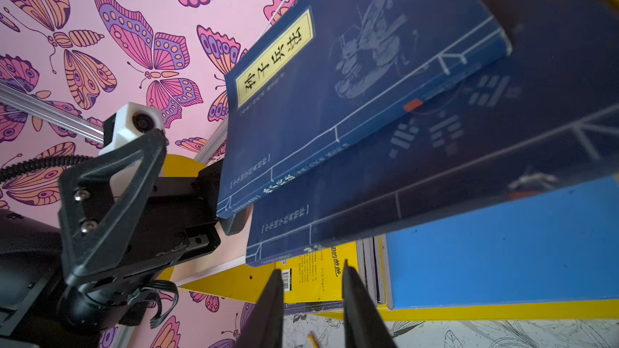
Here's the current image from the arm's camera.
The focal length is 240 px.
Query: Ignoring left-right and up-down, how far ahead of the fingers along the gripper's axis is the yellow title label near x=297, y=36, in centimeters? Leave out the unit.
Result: 11.6
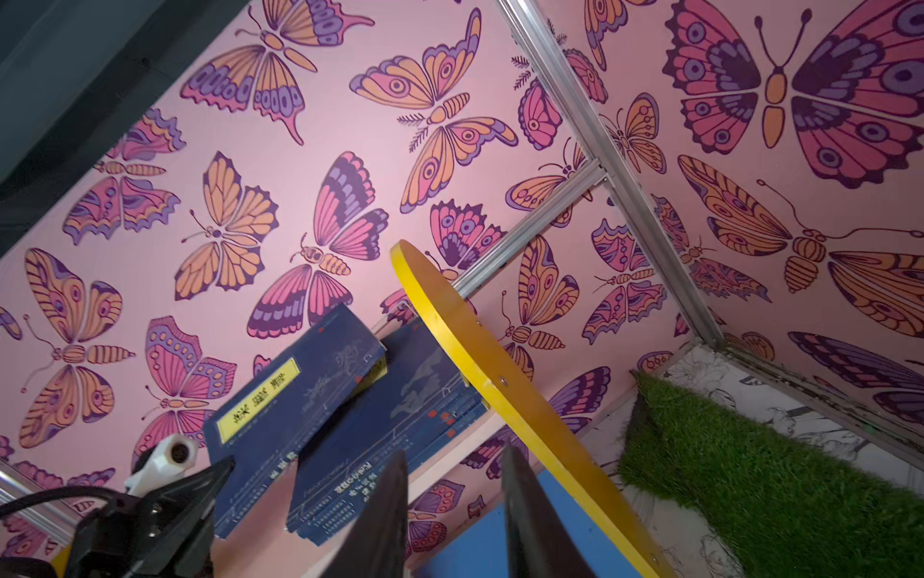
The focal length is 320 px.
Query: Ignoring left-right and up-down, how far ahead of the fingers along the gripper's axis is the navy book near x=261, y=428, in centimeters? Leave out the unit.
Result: 15.4
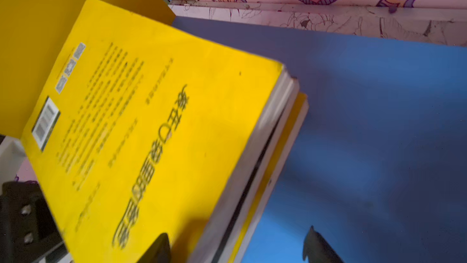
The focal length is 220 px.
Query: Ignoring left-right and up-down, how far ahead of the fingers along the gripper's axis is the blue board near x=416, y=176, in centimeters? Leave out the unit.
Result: 3.5
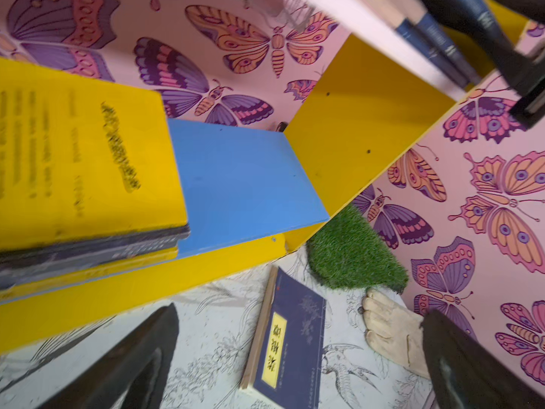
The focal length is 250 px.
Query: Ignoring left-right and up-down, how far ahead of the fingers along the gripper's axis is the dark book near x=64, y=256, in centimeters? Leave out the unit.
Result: 6.8
